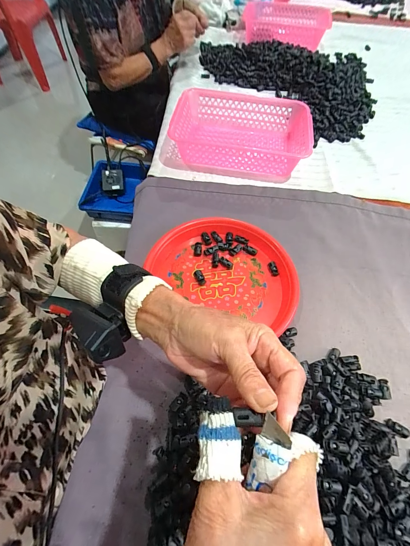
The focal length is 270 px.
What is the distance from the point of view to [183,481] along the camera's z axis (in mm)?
311

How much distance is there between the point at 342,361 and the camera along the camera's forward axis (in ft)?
1.344

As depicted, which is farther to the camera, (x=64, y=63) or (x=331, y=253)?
(x=64, y=63)

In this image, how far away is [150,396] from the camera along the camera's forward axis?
0.382 meters

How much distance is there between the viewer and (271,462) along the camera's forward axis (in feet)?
0.516

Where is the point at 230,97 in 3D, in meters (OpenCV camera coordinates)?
(0.063, -0.442, 0.677)

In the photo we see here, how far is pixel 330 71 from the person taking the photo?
0.810 metres

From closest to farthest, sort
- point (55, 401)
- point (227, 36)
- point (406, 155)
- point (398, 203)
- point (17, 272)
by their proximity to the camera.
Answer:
point (17, 272), point (55, 401), point (398, 203), point (406, 155), point (227, 36)

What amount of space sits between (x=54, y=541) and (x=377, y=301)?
0.557m

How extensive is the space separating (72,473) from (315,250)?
0.515m

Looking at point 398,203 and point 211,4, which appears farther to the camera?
point 211,4

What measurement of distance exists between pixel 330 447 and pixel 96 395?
0.294m

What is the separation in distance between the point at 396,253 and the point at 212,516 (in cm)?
56.0

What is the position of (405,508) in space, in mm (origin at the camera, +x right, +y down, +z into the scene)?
(234, 276, 315)

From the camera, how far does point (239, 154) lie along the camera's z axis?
584mm

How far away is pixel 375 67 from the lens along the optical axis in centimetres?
92.2

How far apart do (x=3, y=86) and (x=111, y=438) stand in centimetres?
228.1

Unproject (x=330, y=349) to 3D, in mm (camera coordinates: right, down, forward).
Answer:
(198, 121, 424)

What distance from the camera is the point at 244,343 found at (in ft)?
0.623

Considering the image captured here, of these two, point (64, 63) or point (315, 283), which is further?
point (64, 63)

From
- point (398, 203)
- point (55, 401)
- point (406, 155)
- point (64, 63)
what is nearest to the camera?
point (55, 401)

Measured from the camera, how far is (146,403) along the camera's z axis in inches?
14.83

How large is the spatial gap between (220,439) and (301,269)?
0.399 meters
